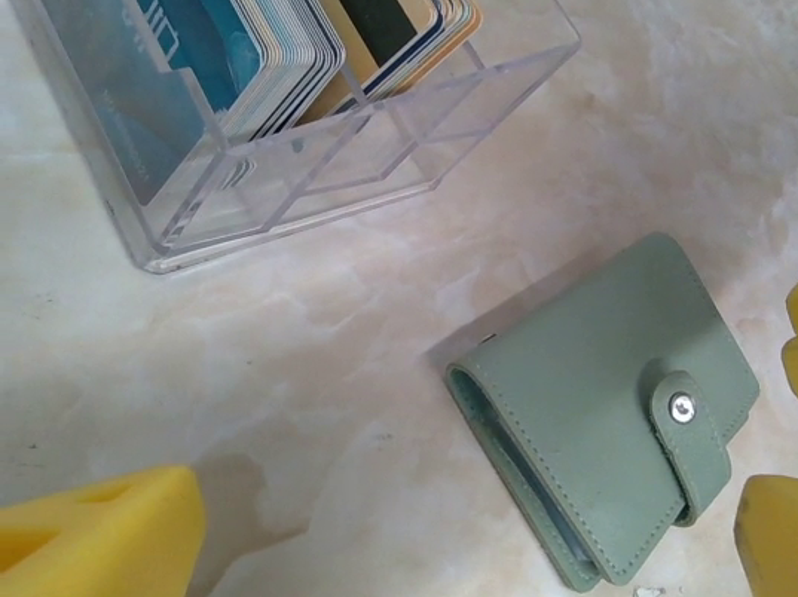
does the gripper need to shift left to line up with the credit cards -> Yep
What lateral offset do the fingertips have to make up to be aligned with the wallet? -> Right 4.0cm
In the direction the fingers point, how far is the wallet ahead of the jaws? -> 7.6cm
